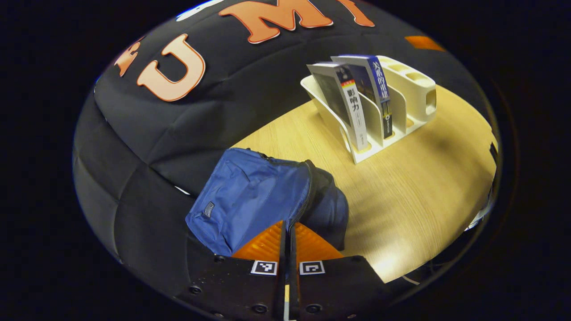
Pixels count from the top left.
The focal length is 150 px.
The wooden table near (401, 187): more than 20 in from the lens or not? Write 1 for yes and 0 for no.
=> 0
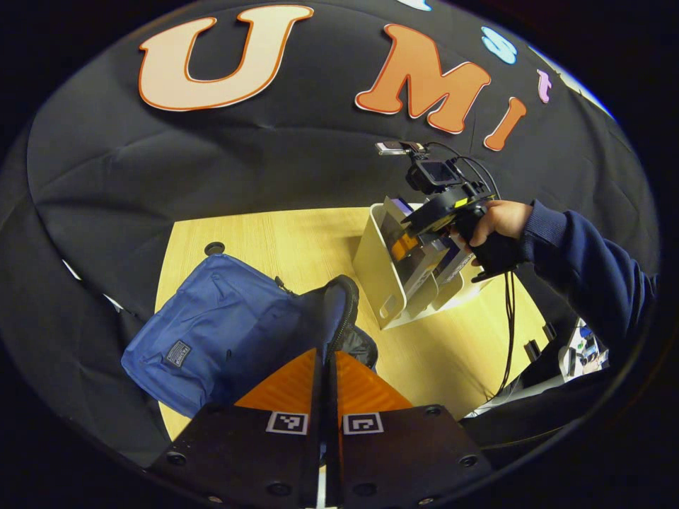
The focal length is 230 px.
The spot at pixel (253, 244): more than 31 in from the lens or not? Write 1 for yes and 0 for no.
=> 0
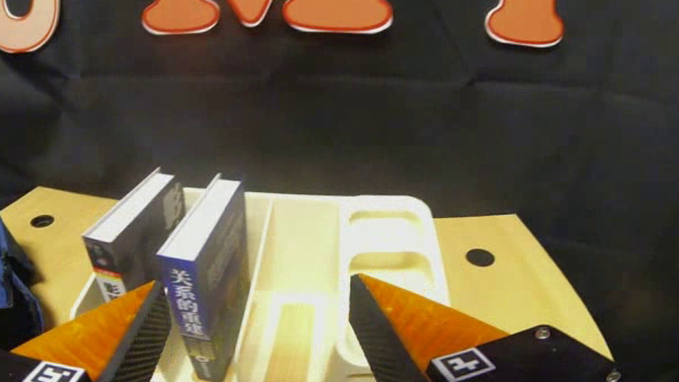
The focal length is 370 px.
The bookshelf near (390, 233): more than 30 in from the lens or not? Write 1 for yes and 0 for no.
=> 0
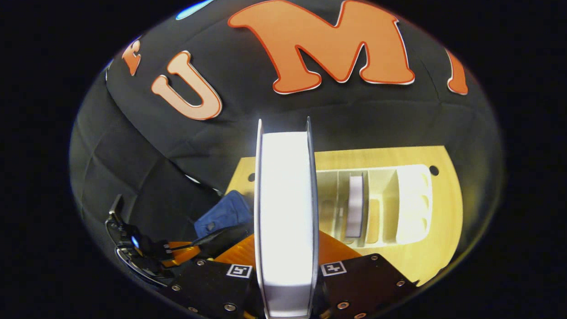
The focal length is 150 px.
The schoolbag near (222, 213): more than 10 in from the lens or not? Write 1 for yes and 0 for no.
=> 1
